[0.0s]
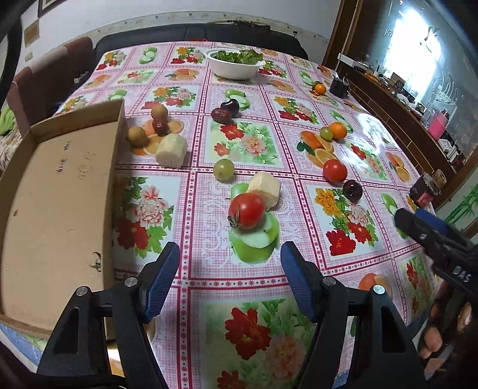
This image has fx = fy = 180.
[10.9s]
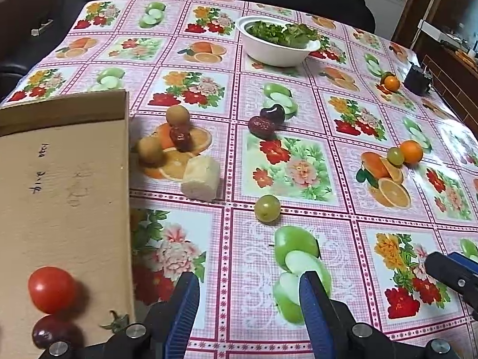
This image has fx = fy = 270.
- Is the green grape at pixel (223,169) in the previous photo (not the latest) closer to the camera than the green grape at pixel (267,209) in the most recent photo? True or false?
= True
